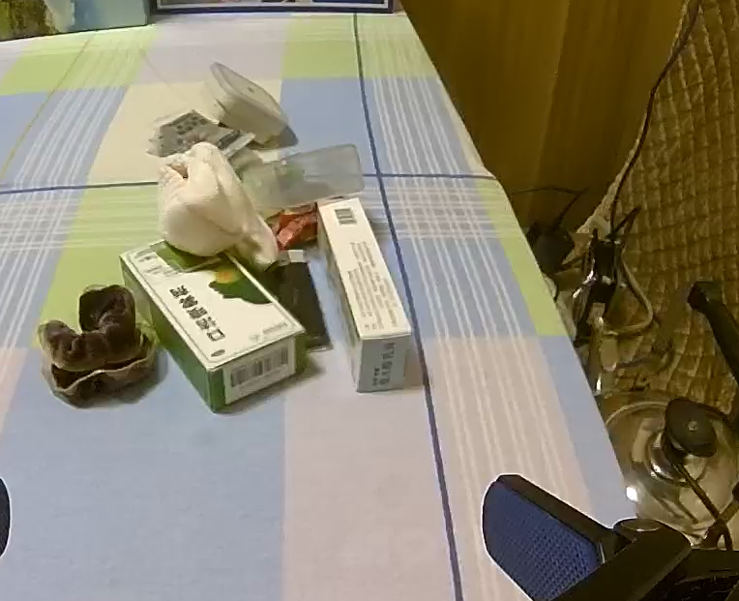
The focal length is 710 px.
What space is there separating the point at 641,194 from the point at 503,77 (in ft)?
0.848

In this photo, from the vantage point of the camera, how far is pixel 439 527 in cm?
31.7

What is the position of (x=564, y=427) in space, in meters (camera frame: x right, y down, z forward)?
(0.104, 0.065, 0.368)

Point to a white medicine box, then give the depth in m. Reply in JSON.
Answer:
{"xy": [366, 290], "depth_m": 0.380}

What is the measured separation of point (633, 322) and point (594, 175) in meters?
0.315

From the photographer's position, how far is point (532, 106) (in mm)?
1040

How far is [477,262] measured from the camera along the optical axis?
47.1cm

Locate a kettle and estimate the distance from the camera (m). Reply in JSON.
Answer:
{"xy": [683, 461], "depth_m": 0.517}

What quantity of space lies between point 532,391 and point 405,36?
50.5 cm

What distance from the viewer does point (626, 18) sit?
967 millimetres

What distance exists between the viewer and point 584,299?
2.809ft

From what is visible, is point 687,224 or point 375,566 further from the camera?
point 687,224

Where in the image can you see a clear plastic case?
(306, 175)

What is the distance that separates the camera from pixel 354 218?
1.414 ft

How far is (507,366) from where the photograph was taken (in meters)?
0.400

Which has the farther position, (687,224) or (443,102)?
(687,224)

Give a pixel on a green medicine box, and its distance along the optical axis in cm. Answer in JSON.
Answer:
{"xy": [214, 330], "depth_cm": 35.9}

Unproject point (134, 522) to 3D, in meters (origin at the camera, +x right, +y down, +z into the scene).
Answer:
(-0.104, 0.101, 0.304)

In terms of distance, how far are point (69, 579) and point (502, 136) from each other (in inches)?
36.47

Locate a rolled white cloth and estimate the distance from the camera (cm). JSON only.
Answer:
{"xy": [209, 204], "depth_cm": 37.5}

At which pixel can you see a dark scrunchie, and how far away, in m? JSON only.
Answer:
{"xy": [99, 348], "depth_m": 0.342}

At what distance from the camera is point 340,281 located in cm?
38.8

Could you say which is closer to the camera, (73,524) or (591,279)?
(73,524)
